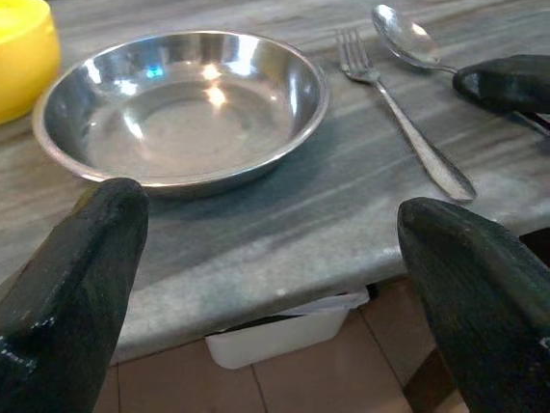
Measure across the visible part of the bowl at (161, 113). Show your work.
Physical size: about 15.6 cm
Edge pixels: (34, 113), (324, 113)
Size in pixels = 324 - 34 = 290 px
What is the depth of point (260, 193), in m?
0.20
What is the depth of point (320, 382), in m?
0.80
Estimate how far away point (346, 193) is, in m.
0.20
